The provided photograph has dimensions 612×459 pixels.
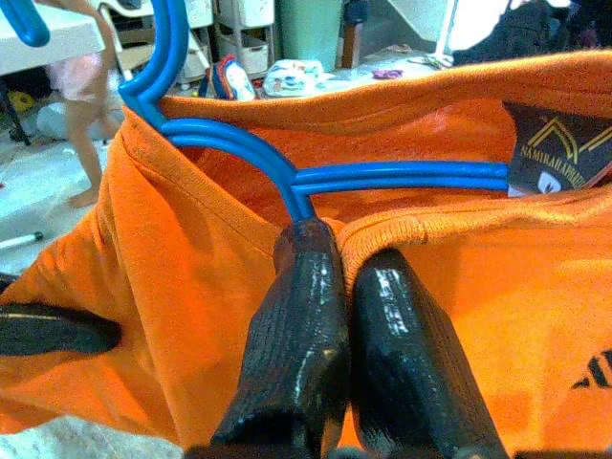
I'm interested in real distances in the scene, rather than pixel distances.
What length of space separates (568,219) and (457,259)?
0.102 feet

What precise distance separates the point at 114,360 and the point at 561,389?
208mm

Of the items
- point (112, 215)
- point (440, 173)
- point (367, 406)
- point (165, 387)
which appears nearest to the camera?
point (367, 406)

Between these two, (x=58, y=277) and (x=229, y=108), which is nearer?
(x=229, y=108)

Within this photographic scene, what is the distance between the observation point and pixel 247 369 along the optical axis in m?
0.058

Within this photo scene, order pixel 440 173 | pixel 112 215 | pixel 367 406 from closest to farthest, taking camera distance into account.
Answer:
pixel 367 406
pixel 440 173
pixel 112 215

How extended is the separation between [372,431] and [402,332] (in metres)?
0.017

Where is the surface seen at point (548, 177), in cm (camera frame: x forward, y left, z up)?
(9.8, -6.2, 1.2)

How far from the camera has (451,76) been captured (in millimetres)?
90

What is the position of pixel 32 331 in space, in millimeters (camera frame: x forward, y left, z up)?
(181, 128, -49)

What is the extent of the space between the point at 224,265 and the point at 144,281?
0.027 m

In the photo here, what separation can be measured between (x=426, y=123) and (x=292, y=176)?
0.145ft

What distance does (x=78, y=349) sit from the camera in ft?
0.628

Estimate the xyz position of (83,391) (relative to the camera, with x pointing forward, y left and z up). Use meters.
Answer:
(0.222, 0.128, -0.095)

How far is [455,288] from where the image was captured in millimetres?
118

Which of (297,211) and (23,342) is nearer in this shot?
(297,211)

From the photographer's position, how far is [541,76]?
0.088 metres

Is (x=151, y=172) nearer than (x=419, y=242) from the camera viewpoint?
No

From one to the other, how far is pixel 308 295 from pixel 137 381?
197 mm

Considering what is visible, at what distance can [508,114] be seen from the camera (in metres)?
0.107

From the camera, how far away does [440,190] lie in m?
0.120

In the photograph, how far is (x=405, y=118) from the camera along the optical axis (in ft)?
0.346

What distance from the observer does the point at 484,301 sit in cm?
12.2
